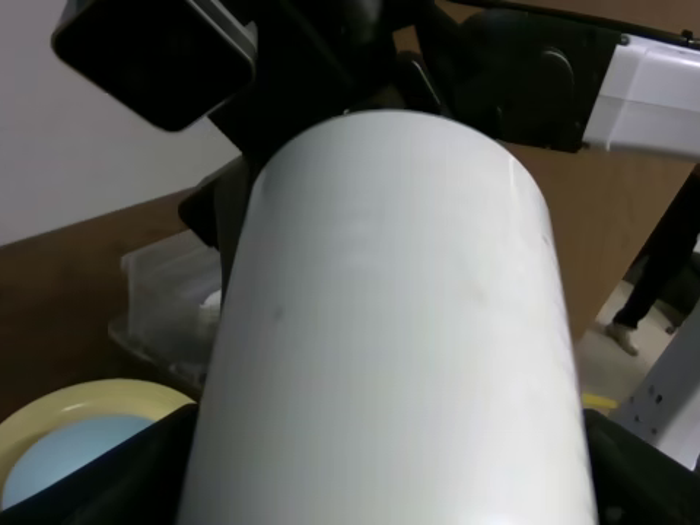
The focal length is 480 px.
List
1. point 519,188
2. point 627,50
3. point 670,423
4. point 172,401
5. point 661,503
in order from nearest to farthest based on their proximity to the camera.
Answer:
point 661,503
point 519,188
point 627,50
point 670,423
point 172,401

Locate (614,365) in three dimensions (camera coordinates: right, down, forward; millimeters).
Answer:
(1716, 667, 2916)

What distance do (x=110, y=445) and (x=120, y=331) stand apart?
18.2 centimetres

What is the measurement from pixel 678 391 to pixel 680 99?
244mm

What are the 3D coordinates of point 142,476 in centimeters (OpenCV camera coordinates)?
(-3.2, 3.3, 7.5)

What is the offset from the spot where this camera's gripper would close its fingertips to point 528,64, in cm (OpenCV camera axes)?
(7.1, -12.0, 10.5)

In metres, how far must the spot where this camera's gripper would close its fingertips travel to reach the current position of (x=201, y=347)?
0.526

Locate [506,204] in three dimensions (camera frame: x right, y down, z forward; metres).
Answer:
(0.028, -0.010, 0.084)

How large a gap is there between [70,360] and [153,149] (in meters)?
0.407

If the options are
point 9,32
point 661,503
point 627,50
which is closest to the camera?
point 661,503

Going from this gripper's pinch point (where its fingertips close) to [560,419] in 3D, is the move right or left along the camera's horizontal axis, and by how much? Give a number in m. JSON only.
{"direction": "right", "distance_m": 0.025}

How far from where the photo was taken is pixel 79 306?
23.14 inches

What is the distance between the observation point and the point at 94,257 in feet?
2.216

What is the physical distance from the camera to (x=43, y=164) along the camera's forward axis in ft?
2.093

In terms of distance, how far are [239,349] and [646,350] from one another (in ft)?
12.302

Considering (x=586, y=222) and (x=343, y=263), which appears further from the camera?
(x=586, y=222)

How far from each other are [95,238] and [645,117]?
70.9cm

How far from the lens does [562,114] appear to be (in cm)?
21.2

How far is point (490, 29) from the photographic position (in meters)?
0.201

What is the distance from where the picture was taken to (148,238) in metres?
0.753

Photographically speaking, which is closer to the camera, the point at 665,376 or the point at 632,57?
the point at 632,57

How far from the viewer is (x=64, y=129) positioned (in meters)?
0.642

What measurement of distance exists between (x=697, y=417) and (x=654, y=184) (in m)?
0.615

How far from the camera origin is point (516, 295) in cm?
7.3

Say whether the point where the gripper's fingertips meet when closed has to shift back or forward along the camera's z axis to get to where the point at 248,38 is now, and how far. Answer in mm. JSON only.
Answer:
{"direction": "forward", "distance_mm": 40}

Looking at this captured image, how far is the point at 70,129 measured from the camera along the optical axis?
0.650 metres

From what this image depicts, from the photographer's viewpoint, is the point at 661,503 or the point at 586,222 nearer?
the point at 661,503
